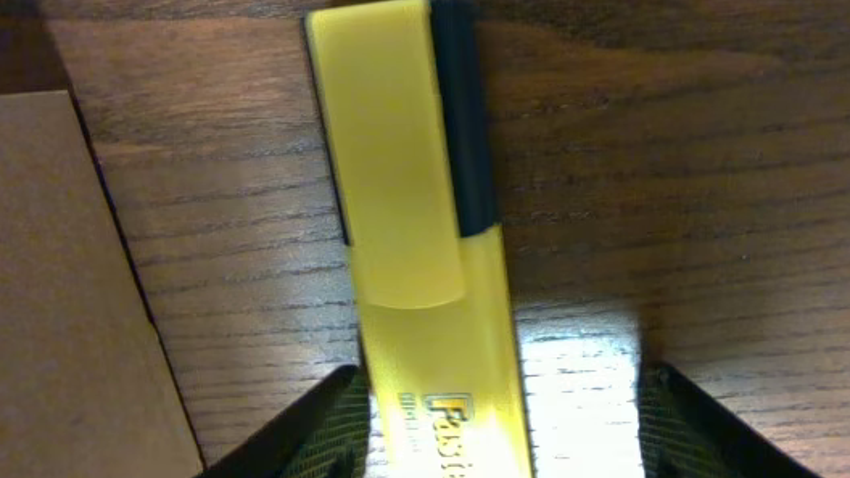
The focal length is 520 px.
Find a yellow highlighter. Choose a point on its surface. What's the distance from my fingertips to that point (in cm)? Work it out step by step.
Where the fingertips would meet: pixel (499, 408), depth ≈ 9.5 cm
Yellow highlighter: pixel (393, 49), depth ≈ 6.8 cm
Ahead = object depth - fingertip depth = 6.8 - 9.5 = -2.7 cm
Right of the fingertips ≈ -1.4 cm
Down from the fingertips ≈ -5.7 cm
Straight-line distance = √(ahead² + right² + down²) = √((-2.7)² + (-1.4)² + (-5.7)²) = 6.5 cm
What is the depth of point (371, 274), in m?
0.08
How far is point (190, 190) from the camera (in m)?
0.09
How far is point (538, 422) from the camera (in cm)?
10.0
